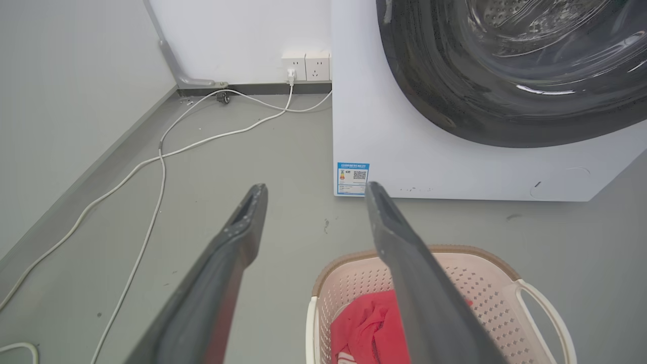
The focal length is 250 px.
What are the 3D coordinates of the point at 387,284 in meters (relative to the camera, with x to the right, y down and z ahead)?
(0.120, 0.205, 0.456)

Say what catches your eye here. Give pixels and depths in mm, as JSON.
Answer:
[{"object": "small blue-edged label", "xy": [353, 178], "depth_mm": 591}, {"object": "white washing machine", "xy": [405, 152], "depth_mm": 513}]

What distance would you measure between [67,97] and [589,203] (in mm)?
1440

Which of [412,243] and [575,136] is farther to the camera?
[575,136]

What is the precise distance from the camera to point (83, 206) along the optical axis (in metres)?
0.74

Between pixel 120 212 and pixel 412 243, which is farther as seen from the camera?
pixel 120 212

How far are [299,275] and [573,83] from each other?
1.935 ft

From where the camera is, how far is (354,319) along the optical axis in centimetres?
42.1

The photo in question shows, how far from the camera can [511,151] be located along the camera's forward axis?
490 millimetres

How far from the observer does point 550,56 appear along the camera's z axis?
36.5 centimetres

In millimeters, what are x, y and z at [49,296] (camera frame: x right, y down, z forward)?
(-642, 290, 542)

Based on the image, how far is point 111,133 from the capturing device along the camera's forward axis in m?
0.80

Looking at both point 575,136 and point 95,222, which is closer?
point 575,136

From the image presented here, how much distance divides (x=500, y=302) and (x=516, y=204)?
1.214ft

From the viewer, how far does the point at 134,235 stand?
2.135 feet

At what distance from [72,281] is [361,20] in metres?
0.84

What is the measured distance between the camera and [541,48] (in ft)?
1.20

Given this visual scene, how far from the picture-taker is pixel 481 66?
362 mm
